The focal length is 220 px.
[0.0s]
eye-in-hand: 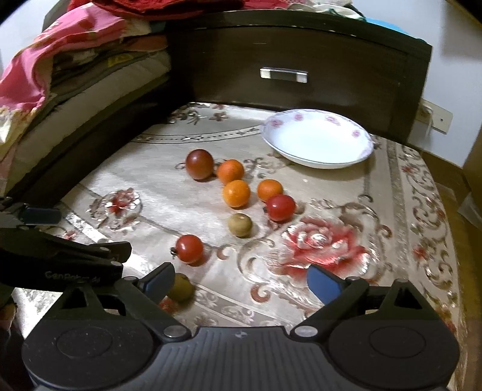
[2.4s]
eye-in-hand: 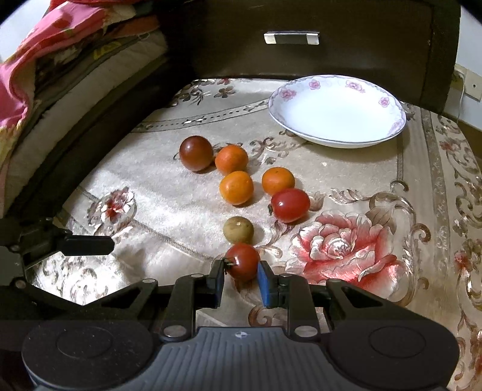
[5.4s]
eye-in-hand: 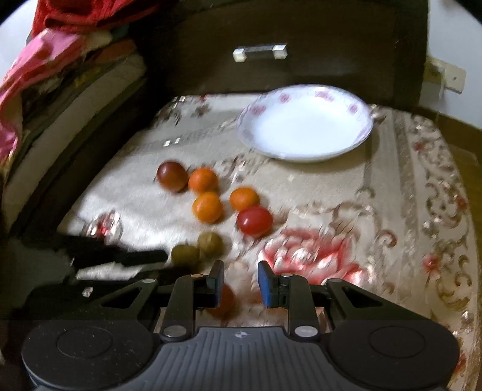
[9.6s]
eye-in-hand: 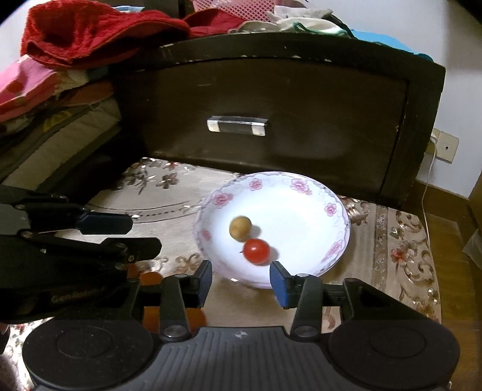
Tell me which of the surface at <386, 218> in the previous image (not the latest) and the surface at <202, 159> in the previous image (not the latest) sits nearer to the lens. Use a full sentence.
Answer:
The surface at <386, 218> in the previous image (not the latest) and the surface at <202, 159> in the previous image (not the latest) differ in depth, and the closer of them is the surface at <386, 218> in the previous image (not the latest).
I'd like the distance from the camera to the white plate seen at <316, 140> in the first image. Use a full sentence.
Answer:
The white plate seen at <316, 140> in the first image appears at a camera distance of 34.6 cm.
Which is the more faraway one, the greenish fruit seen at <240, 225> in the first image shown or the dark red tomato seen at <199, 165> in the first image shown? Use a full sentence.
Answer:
From the camera's viewpoint, the farther of the greenish fruit seen at <240, 225> in the first image shown and the dark red tomato seen at <199, 165> in the first image shown is the dark red tomato.
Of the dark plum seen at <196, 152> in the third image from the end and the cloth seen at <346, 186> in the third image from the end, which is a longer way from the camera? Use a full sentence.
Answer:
Of the dark plum seen at <196, 152> in the third image from the end and the cloth seen at <346, 186> in the third image from the end, the one sitting further away is the dark plum.
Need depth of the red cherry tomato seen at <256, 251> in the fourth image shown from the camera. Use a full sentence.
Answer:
Seen from the camera, the red cherry tomato seen at <256, 251> in the fourth image shown lies at a depth of 22.6 cm.
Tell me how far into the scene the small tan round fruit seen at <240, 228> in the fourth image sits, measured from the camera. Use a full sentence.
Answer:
The depth of the small tan round fruit seen at <240, 228> in the fourth image is 25.4 cm.
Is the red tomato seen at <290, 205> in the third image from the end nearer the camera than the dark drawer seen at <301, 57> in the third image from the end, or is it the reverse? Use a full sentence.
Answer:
Looking at the red tomato seen at <290, 205> in the third image from the end and the dark drawer seen at <301, 57> in the third image from the end, the camera sits closer to the red tomato.
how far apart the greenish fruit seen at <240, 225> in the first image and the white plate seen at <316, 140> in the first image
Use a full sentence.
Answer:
The direct distance between the greenish fruit seen at <240, 225> in the first image and the white plate seen at <316, 140> in the first image works out to 21.9 cm.
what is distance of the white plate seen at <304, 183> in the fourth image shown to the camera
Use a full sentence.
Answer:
The camera depth at the white plate seen at <304, 183> in the fourth image shown is 29.5 cm.
